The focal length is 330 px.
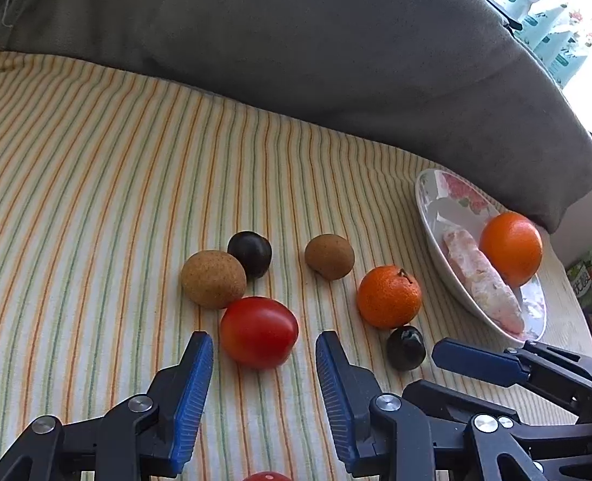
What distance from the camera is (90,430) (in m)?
0.063

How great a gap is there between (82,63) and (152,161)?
0.385 feet

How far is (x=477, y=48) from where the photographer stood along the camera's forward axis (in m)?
0.231

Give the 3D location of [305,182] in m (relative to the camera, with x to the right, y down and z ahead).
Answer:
(0.007, -0.041, 0.234)

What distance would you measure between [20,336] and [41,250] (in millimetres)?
44

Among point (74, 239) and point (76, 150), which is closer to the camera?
point (74, 239)

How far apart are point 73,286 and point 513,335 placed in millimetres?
273

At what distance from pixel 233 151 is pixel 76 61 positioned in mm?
150

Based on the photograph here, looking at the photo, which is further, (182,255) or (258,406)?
(182,255)

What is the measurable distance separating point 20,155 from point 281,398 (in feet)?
0.638

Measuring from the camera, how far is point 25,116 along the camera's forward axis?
155 millimetres

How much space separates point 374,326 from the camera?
17.5 centimetres

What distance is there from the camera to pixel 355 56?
235 mm

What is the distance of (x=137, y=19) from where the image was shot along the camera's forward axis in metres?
0.192

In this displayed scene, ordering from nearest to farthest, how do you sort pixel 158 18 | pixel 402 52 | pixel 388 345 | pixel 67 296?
pixel 67 296 → pixel 388 345 → pixel 158 18 → pixel 402 52

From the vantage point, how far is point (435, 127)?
1.013 ft

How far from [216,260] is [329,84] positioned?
192mm

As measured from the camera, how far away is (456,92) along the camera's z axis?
27.2 centimetres

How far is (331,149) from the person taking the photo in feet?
0.886

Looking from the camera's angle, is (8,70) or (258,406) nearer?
(258,406)

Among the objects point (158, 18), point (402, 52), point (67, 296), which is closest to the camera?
point (67, 296)

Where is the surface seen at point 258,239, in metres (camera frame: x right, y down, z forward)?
(-0.018, 0.000, 0.161)

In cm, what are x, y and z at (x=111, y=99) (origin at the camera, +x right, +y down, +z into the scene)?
(-12.7, -10.1, 19.3)
